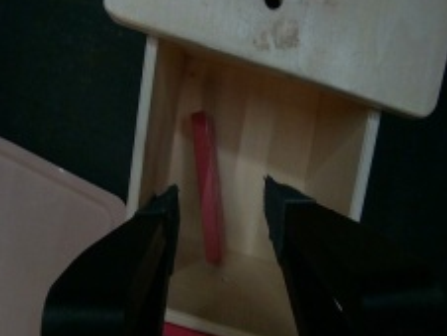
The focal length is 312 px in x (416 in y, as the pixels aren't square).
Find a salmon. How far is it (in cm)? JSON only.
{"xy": [206, 177], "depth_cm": 22.3}
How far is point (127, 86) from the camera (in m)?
0.24
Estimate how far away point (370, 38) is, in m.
0.13
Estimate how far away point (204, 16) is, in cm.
13.2
